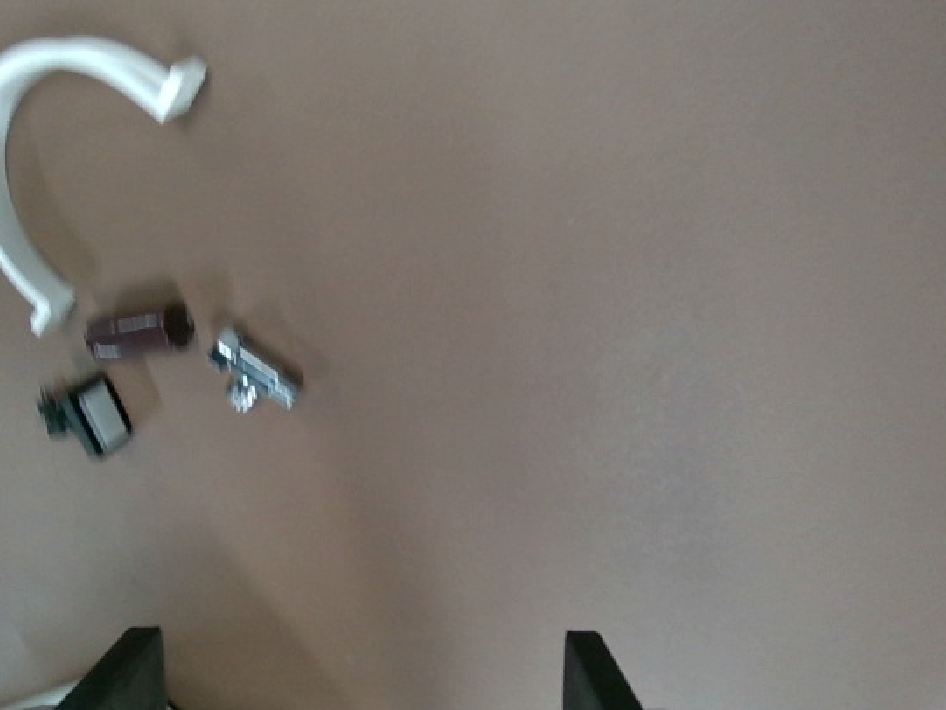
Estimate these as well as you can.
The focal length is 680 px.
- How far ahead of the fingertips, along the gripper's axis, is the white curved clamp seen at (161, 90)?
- 19.0 cm or so.
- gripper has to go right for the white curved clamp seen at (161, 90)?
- no
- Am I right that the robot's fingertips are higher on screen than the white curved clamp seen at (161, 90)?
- No.
